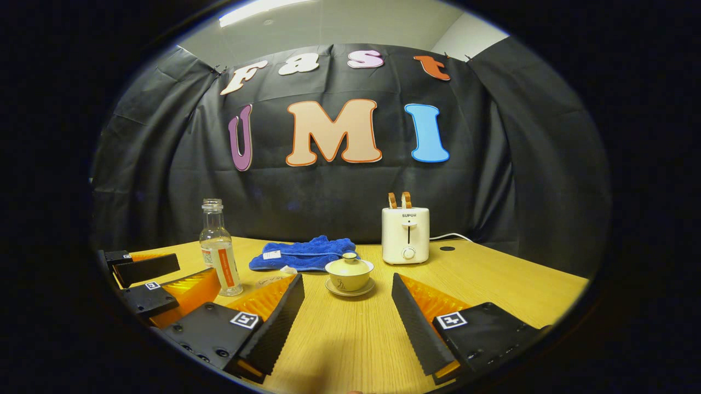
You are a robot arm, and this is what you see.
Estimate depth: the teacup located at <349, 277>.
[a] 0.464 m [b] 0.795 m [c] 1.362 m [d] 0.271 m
d
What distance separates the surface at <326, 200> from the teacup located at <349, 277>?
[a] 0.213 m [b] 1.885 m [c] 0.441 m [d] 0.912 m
c
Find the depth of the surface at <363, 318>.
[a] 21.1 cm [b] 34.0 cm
a
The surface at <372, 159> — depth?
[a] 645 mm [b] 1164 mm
a
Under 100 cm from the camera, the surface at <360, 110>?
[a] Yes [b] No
a
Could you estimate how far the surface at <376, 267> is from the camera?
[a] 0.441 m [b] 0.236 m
a
